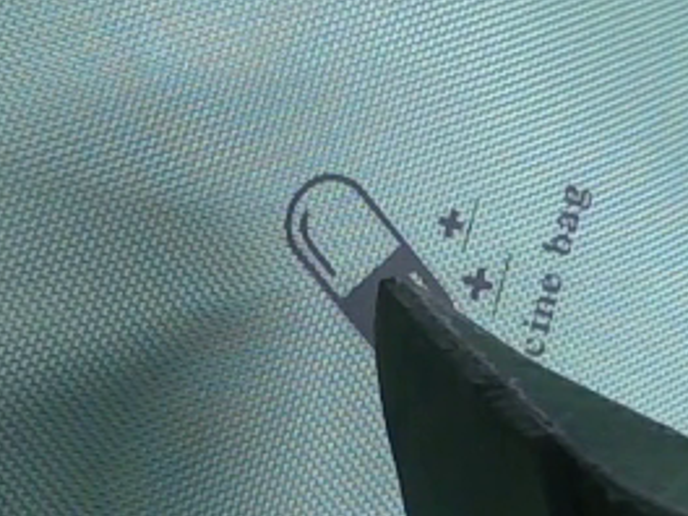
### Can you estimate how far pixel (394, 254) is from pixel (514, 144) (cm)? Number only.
3

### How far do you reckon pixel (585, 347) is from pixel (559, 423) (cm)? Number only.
11

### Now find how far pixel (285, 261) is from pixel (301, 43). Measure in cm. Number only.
4

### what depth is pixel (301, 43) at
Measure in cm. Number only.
17

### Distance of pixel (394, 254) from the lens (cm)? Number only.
18

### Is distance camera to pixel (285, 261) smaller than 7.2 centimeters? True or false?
false

